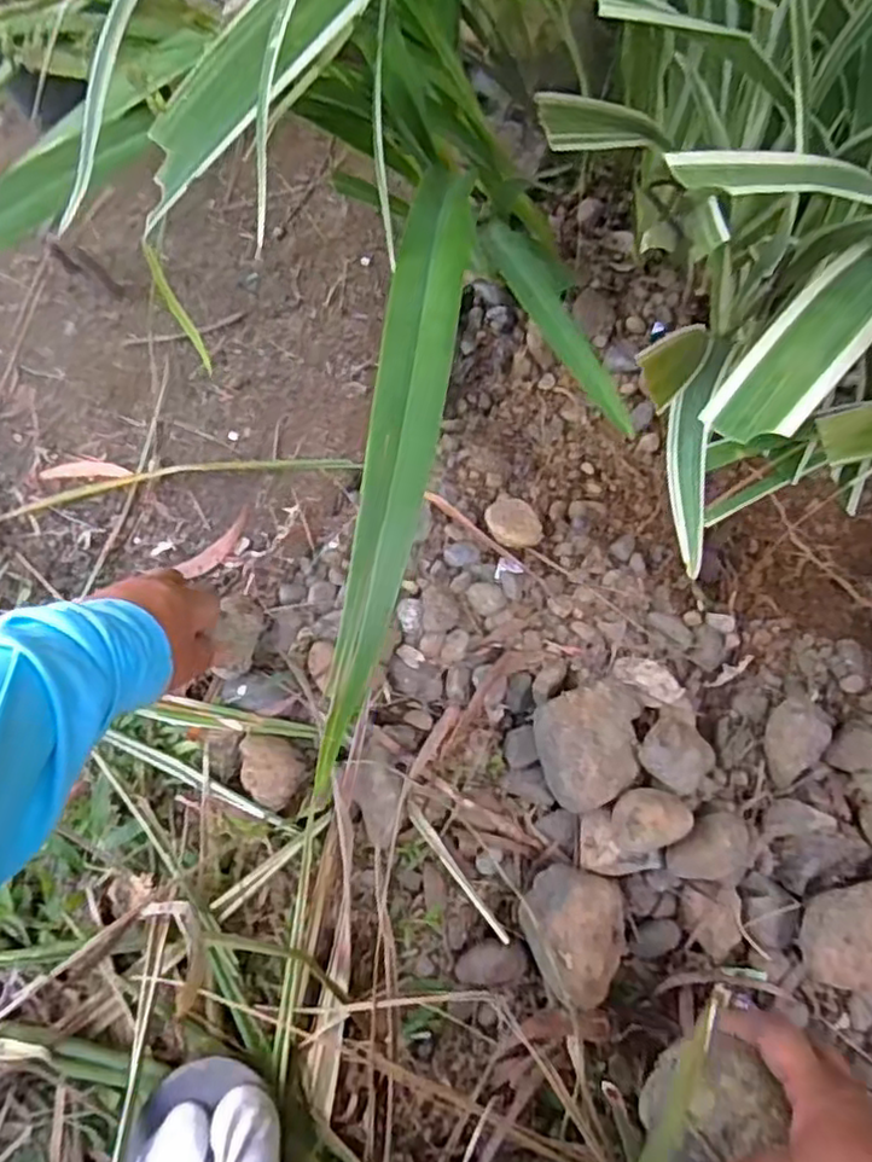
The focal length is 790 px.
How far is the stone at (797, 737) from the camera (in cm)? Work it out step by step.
Opposite edges: (791, 696), (790, 785)
Actual size ≈ 6.1 cm
Apparent size = √((791 - 790)² + (785 - 696)²) = 89 px
Depth = focal length × actual size / apparent size = 790 × 6.1 / 89 = 54.1 cm
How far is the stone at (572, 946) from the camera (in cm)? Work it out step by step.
Opposite edges: (571, 866), (572, 1008)
Actual size ≈ 9.0 cm
Apparent size = √((572 - 571)² + (1008 - 866)²) = 142 px
Depth = focal length × actual size / apparent size = 790 × 9.0 / 142 = 50.1 cm
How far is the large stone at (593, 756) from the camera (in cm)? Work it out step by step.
Opposite edges: (587, 685), (586, 813)
Actual size ≈ 8.6 cm
Apparent size = √((587 - 586)² + (813 - 685)²) = 128 px
Depth = focal length × actual size / apparent size = 790 × 8.6 / 128 = 53.1 cm
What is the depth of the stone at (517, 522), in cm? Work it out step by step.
Opposite edges: (484, 521), (540, 522)
Actual size ≈ 4.3 cm
Apparent size = √((540 - 484)² + (522 - 521)²) = 56 px
Depth = focal length × actual size / apparent size = 790 × 4.3 / 56 = 60.7 cm
